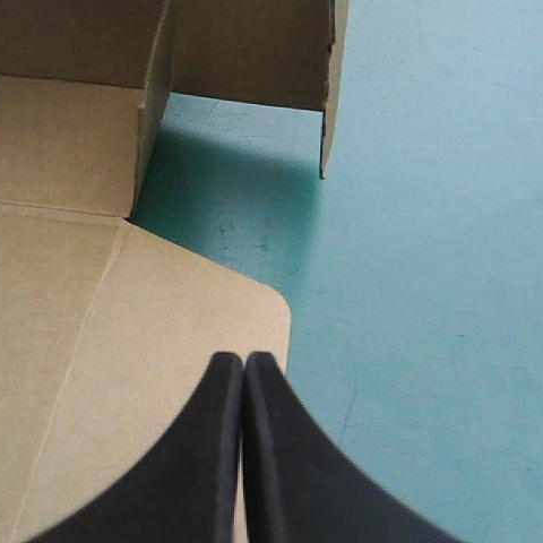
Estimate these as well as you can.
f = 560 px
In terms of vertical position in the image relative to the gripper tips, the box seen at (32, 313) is further up.
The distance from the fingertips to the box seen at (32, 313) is 0.186 m.
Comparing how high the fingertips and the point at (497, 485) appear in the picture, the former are higher.
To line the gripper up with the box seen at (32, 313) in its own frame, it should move 0.103 m left and 0.057 m down.
